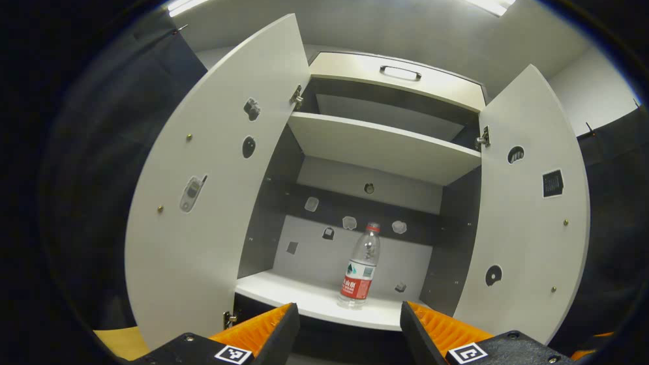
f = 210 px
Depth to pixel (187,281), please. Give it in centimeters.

22.1 centimeters

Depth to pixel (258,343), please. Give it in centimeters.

7.5 centimeters

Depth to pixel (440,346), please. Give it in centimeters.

6.0 centimeters

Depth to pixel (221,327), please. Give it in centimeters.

28.5 centimeters

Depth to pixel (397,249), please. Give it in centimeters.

58.5 centimeters

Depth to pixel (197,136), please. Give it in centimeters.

22.2 centimeters

